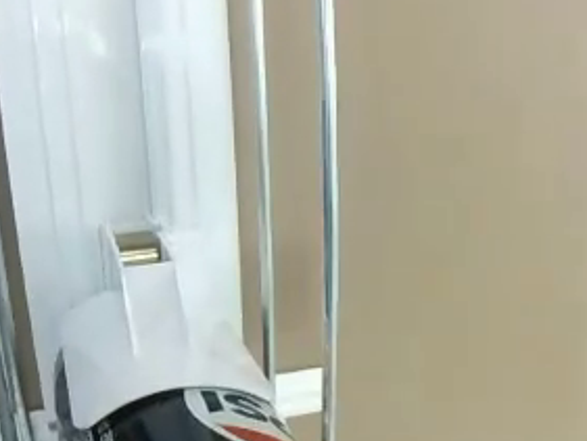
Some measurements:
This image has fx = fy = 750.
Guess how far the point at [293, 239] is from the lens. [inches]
9.4 inches
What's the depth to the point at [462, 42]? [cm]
24.2 centimetres
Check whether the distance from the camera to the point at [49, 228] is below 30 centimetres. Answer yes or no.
yes
